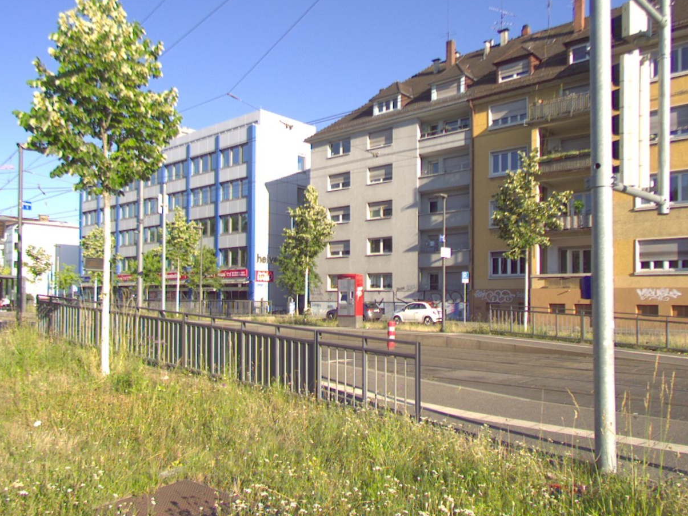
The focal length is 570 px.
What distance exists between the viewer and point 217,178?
58.1 meters

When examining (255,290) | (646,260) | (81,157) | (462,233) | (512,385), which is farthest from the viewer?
(255,290)

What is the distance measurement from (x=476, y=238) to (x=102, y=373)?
34.5 metres

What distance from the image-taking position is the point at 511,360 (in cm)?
1310

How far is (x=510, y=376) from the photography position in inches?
416

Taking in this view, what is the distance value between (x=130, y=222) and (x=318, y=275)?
31.9 m

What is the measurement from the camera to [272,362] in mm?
7367

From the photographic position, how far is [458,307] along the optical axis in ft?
132

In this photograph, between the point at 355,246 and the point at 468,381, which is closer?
the point at 468,381

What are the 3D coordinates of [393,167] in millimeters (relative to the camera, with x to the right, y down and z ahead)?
(3729, -6753, 44359)

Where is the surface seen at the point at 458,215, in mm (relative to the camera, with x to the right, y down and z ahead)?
(7958, -2899, 40689)

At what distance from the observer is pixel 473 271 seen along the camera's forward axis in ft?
130

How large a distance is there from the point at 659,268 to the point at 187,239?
25280 millimetres

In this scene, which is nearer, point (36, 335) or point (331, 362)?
point (331, 362)

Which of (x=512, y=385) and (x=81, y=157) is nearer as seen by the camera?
(x=81, y=157)

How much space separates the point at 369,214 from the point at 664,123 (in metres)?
40.1

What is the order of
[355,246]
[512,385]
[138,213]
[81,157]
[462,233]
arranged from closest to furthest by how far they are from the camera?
[81,157], [512,385], [462,233], [355,246], [138,213]

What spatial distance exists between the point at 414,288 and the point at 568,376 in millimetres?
31975

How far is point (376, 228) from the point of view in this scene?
45073 millimetres

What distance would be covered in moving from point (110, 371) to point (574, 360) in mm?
10318

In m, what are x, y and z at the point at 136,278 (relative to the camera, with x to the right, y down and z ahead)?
(-20.92, 1.94, 56.53)

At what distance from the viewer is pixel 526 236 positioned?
19.1 m

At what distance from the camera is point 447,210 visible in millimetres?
42663
